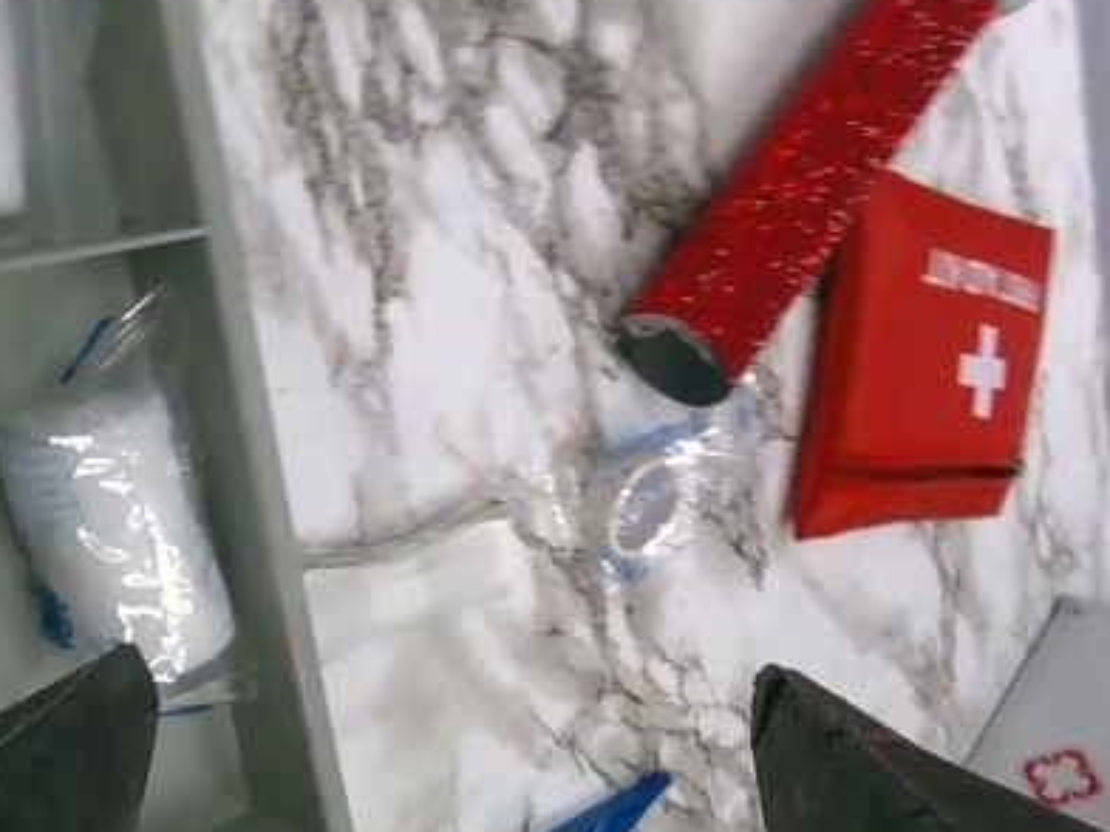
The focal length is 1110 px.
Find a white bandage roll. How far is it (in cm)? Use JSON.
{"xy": [97, 474], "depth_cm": 20.0}
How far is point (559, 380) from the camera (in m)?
0.32
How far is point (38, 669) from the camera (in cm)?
22.8
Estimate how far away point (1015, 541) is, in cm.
59.0
